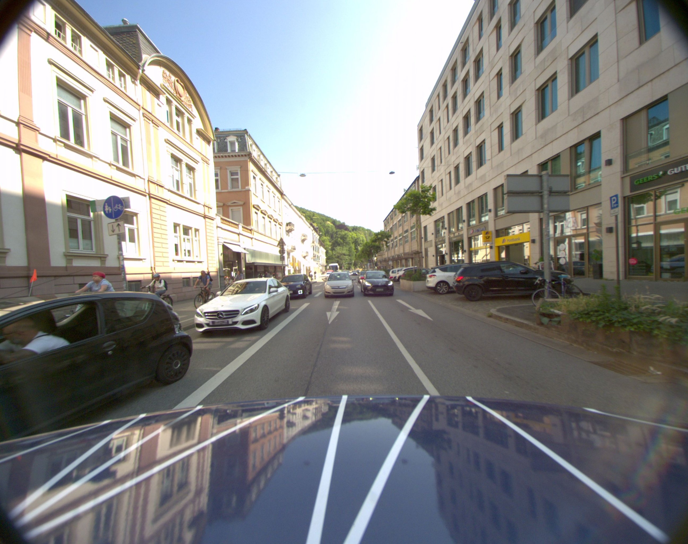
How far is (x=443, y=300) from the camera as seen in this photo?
1196cm

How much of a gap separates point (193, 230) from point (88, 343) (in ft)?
52.9

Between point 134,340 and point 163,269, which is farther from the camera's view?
point 163,269

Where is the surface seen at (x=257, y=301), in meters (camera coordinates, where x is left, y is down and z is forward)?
(2.57, 0.79, 7.06)

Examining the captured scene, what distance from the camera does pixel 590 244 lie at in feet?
43.1

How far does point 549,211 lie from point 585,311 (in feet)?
11.4

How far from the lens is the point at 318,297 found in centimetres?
1532

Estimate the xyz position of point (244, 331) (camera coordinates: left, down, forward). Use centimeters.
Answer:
(258, 144, 614)

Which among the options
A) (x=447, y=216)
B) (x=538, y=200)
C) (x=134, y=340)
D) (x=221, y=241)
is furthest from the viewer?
(x=447, y=216)

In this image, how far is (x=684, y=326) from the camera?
3.53 meters

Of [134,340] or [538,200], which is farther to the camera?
[538,200]

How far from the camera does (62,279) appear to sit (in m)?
8.73

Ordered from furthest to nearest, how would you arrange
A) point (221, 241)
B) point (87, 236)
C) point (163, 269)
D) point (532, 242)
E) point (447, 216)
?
point (447, 216)
point (221, 241)
point (532, 242)
point (163, 269)
point (87, 236)

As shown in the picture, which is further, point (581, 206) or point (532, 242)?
point (532, 242)

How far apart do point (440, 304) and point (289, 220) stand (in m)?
37.8

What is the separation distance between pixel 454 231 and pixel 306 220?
39649 millimetres

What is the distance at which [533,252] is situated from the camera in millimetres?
17042

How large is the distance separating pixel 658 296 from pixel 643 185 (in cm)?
559

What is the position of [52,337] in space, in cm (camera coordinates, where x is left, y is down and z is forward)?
(392, 84, 323)

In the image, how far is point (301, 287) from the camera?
46.4 feet

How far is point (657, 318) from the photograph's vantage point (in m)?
3.87

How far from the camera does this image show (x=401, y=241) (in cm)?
5676

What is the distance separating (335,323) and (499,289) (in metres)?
7.02
